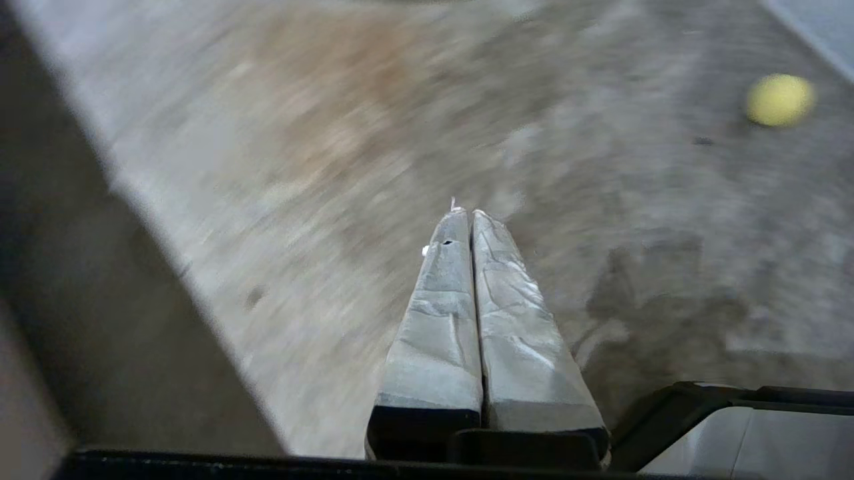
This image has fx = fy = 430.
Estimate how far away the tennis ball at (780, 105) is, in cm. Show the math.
Actual span ≈ 6.8 cm
Opposite edges: (780, 74), (780, 126)
Apparent span = 126 - 74 = 52 px
Distance from the camera = focal length × actual span / apparent span = 430 × 6.8 / 52 = 56.2 cm
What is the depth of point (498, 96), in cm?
63.6
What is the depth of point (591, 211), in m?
0.61
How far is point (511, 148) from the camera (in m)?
0.63
